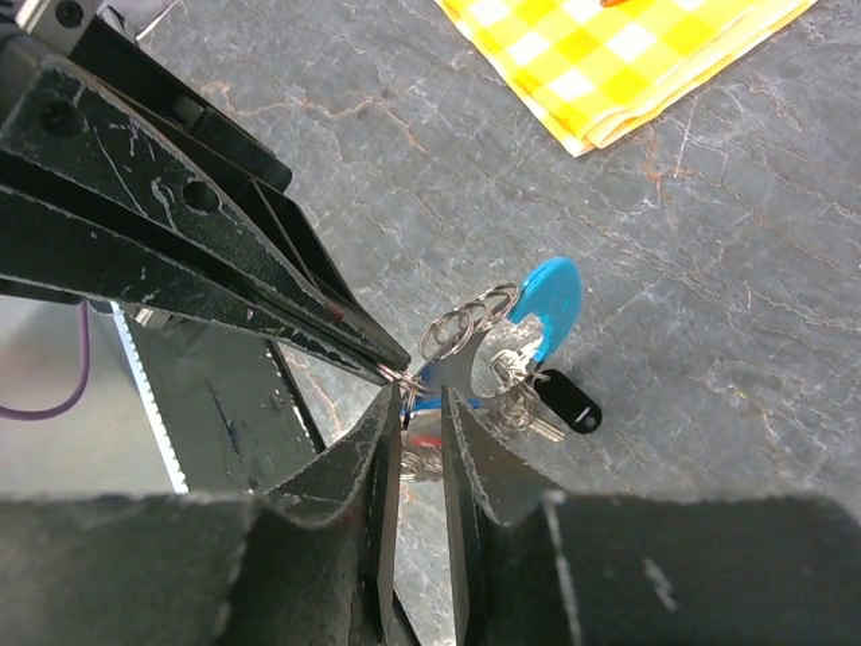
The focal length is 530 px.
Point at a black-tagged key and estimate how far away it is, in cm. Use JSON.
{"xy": [557, 390], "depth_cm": 33.4}
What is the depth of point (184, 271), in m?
0.138
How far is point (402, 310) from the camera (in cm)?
38.9
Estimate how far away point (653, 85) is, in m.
0.352
